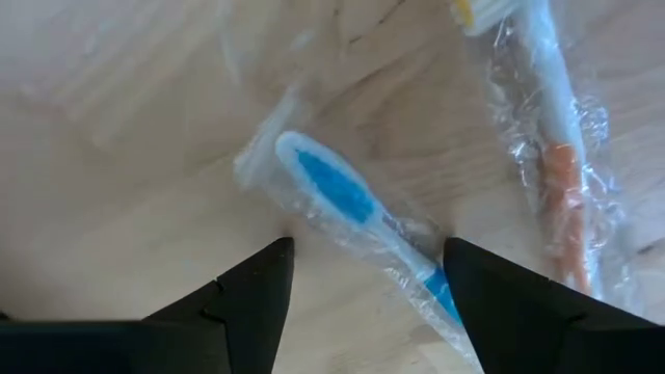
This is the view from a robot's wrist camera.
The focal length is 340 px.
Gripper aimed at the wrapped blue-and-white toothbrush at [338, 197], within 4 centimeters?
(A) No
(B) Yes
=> B
